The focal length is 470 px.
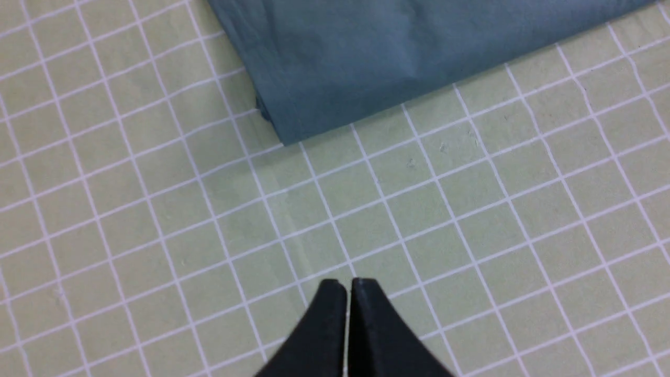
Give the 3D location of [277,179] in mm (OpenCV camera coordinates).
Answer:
(-51, -13, 402)

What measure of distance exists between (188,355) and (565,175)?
341 mm

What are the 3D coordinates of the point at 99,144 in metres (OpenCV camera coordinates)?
(-0.207, -0.044, 0.415)

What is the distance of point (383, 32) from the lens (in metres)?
0.409

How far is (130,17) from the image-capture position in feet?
1.401

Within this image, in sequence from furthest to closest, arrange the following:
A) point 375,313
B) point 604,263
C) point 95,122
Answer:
1. point 95,122
2. point 604,263
3. point 375,313

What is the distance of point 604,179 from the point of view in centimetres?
38.7

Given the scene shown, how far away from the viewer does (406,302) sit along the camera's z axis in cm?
38.2

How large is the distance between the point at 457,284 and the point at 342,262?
95 mm

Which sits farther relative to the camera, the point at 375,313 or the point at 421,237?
the point at 421,237

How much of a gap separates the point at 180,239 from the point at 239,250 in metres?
0.052

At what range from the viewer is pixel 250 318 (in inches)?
15.27

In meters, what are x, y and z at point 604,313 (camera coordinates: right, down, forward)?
(0.209, 0.093, 0.373)

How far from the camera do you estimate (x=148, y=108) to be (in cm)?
41.6

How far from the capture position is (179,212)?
40.3 cm

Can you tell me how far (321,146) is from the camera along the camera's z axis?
15.88 inches

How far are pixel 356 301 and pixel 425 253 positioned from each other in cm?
29.4

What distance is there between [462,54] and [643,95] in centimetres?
15.2

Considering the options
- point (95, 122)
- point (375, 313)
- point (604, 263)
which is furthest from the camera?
point (95, 122)

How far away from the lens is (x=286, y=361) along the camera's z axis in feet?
0.258

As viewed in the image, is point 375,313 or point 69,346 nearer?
point 375,313

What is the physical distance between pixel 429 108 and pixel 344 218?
0.118 metres
